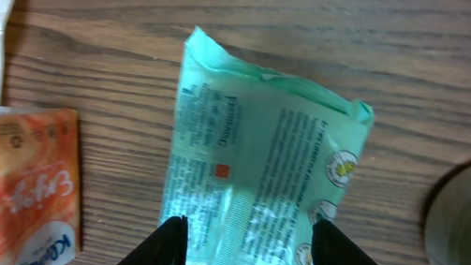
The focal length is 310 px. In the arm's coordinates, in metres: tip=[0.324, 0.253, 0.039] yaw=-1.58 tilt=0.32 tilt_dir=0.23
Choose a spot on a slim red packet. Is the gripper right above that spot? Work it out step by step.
Slim red packet: at (18, 239)
Going straight down, the gripper lands at: (260, 186)
Offset right in the image ~ -0.090 m
Offset up in the image ~ -0.012 m
Image right, in the arm's axes = (cos(yaw), sin(yaw)) = (cos(-1.58), sin(-1.58)) = (-0.009, -1.000)
Image up, in the arm's axes = (-sin(yaw), cos(yaw)) = (1.000, -0.009)
Move = offset right * image right + offset up * image up = -0.090 * (-0.009, -1.000) + (-0.012) * (1.000, -0.009) = (-0.011, 0.090) m
Target = tip + move = (0.324, 0.253) + (-0.011, 0.090) = (0.313, 0.343) m
Distance to move = sqrt((-0.011)**2 + 0.090**2) = 0.091 m
Lined up (within 0.02 m)? 0.091 >= 0.02, so no
